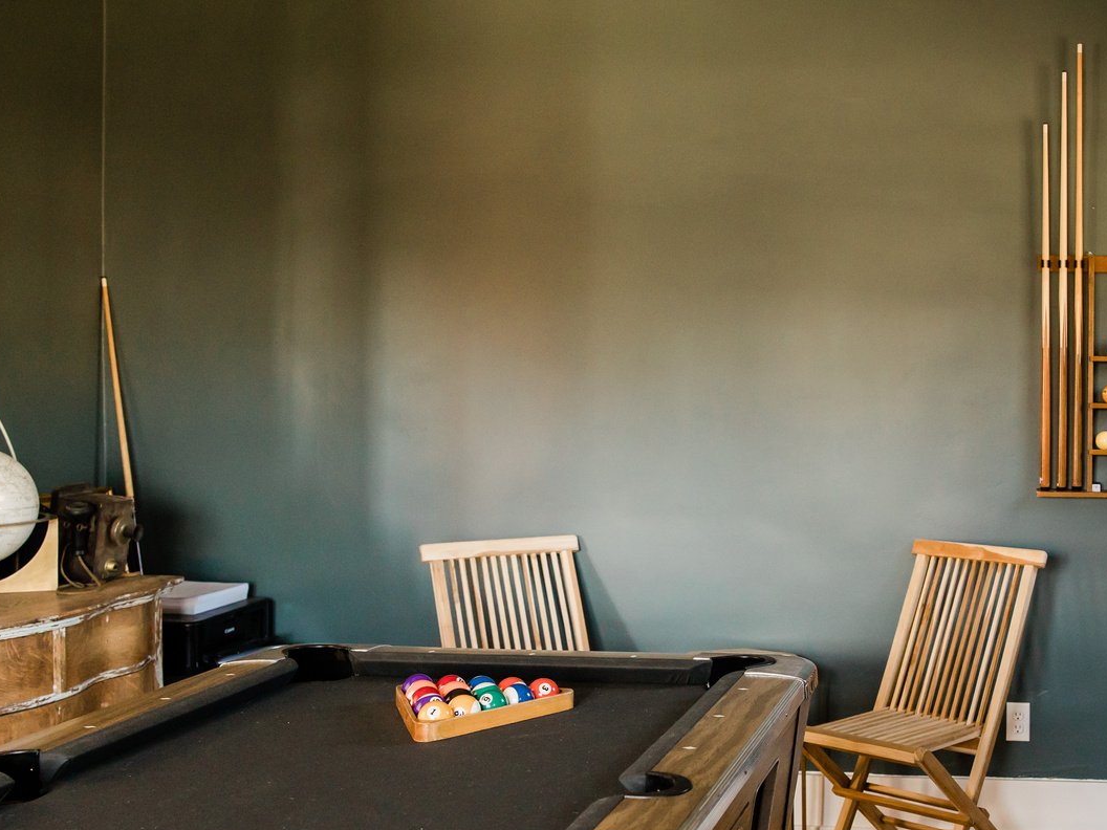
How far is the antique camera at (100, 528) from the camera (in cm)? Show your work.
Edges: (84, 484), (84, 586)
True size ≈ 26.6 cm
Size in the image = 586 - 484 = 102 px
Focal length ≈ 1410 px
Depth = focal length * true size / size in the image = 1410 * 26.6 / 102 = 367.7 cm
